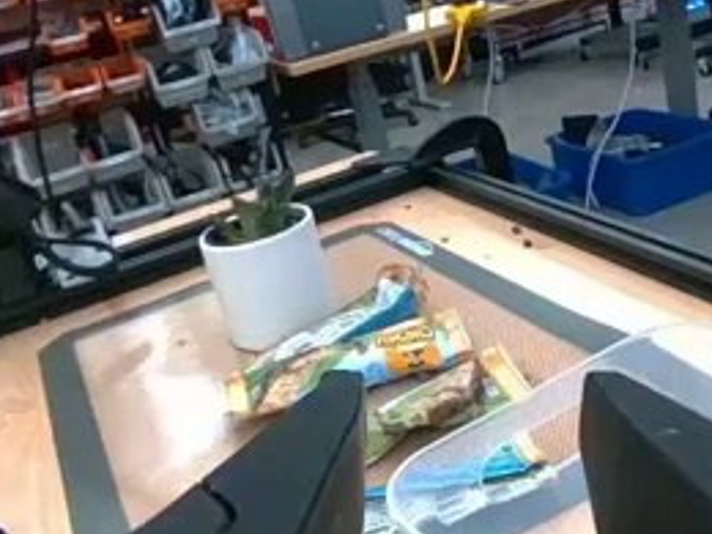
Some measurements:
In the actual world, pixel (442,250) is how far from pixel (67,475)?
[a] 12 centimeters
[b] 8 centimeters
[c] 30 centimeters
[d] 19 centimeters
Answer: c
Where along the depth axis is pixel (256,45), counting from the camera?
[a] 229 centimeters
[b] 28 centimeters
[c] 114 centimeters
[d] 57 centimeters
Answer: a
How far from the camera would you say pixel (67,475) is?
[a] 48 centimeters
[b] 22 centimeters
[c] 10 centimeters
[d] 5 centimeters
Answer: a
Depth estimate for pixel (132,45), please.
[a] 132 centimeters
[b] 224 centimeters
[c] 643 centimeters
[d] 379 centimeters
Answer: b
Nearer to camera: pixel (58,17), or pixel (442,250)?
[a] pixel (58,17)
[b] pixel (442,250)
Answer: b
distance camera pixel (573,50)
[a] 470 centimeters
[b] 102 centimeters
[c] 218 centimeters
[d] 1009 centimeters
Answer: a
How much distance separates the camera from pixel (157,250)?
[a] 23 centimeters
[b] 42 centimeters
[c] 75 centimeters
Answer: c
